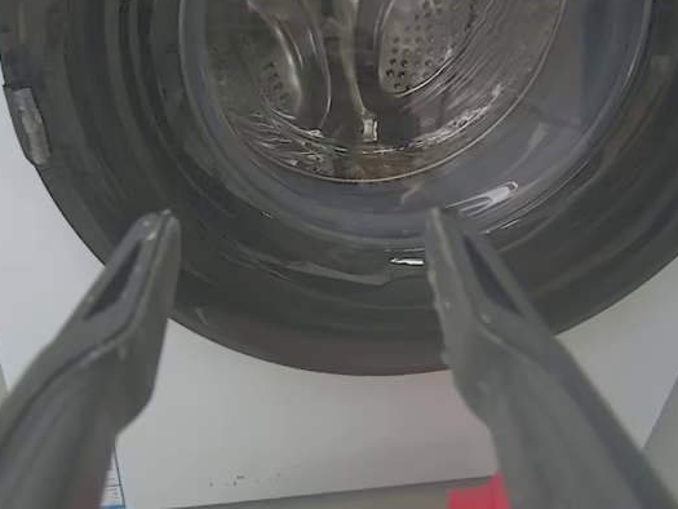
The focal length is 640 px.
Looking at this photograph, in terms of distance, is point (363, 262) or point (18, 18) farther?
point (363, 262)

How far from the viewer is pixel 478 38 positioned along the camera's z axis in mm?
458

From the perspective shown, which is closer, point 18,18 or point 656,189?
point 18,18

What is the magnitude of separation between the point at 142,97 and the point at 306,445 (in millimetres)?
372

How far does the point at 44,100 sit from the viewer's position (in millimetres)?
351

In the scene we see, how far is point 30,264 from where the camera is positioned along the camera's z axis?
44.6 cm

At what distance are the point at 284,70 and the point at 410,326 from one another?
21.3cm

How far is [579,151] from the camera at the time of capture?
18.10 inches

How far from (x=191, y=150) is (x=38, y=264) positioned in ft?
0.473

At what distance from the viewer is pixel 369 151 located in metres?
0.491

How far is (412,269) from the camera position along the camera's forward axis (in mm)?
484

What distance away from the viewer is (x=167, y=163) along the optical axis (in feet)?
1.323

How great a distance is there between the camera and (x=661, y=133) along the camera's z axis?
0.436 meters

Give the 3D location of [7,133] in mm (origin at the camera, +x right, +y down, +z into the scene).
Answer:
(-207, -75, 383)

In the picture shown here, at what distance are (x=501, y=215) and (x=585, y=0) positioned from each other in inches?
6.40

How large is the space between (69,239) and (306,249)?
6.57 inches

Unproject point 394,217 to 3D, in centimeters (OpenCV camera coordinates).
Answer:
(4.2, -2.9, 48.9)

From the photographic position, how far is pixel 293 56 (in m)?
0.433

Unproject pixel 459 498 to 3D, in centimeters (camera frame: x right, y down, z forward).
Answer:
(9.3, 18.9, 51.7)

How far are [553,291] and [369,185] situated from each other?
0.160m

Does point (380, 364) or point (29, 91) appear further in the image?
point (380, 364)
